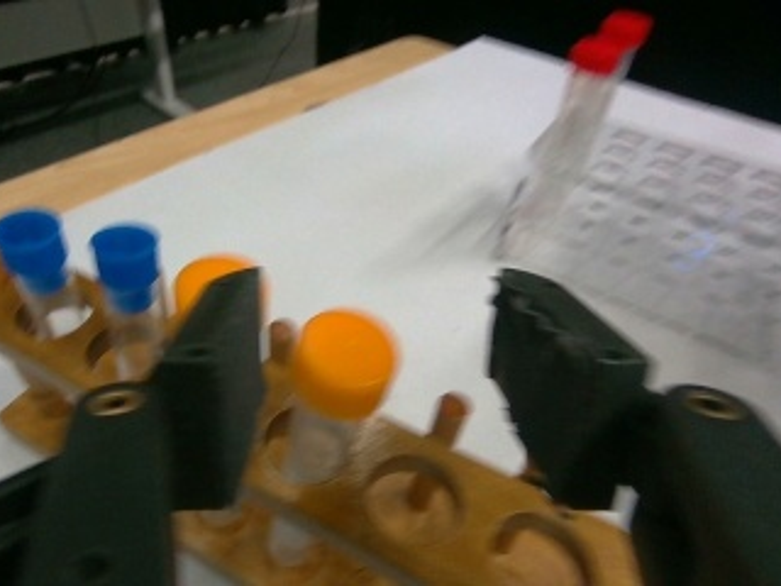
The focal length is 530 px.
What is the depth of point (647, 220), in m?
0.266
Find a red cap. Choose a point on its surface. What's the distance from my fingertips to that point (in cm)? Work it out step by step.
Where the fingertips would meet: pixel (374, 329), depth: about 11.4 cm
Red cap: pixel (596, 54), depth: about 24.2 cm
Ahead = object depth - fingertip depth = 24.2 - 11.4 = 12.8 cm
Right of the fingertips: about 11.3 cm
Down from the fingertips: about -11.7 cm
Total distance = sqrt(ahead^2 + right^2 + down^2) = sqrt(12.8^2 + 11.3^2 + (-11.7)^2) = 20.7 cm
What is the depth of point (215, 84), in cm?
200.0
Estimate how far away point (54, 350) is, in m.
0.152
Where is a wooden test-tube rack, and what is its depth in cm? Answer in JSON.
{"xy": [482, 531], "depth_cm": 12.0}
